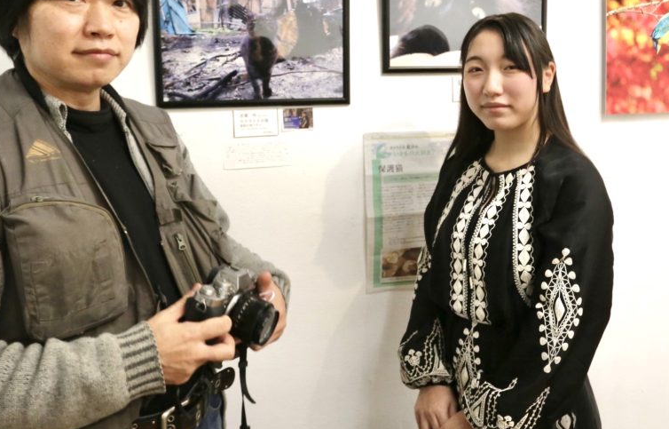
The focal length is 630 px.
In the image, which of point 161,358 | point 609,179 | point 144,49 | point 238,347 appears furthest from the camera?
point 609,179

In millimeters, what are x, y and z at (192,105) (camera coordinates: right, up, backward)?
(-341, 263, -1518)

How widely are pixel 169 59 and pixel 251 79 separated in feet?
0.66

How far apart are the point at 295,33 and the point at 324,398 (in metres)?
0.96

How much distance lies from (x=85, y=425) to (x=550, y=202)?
88cm

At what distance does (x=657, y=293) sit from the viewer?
196cm

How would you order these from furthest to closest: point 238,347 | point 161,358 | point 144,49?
point 144,49 → point 238,347 → point 161,358

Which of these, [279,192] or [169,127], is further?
[279,192]

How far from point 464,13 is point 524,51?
1.61 feet

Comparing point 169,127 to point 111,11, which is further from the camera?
point 169,127

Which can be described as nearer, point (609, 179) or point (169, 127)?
point (169, 127)

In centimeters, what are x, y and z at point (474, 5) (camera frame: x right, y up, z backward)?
(38, 56, -168)

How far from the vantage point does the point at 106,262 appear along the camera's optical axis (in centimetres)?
87

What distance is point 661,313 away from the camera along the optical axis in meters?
1.97

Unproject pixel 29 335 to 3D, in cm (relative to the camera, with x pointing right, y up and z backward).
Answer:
(-40, -16, -83)

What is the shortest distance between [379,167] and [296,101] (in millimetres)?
282

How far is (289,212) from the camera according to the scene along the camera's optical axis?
5.36ft

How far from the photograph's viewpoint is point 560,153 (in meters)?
1.25

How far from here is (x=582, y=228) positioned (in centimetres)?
117

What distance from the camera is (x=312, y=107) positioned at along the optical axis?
1611 millimetres

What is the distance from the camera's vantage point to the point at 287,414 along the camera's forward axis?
169 centimetres

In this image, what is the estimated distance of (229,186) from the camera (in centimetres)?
158

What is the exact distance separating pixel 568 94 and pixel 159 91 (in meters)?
1.13
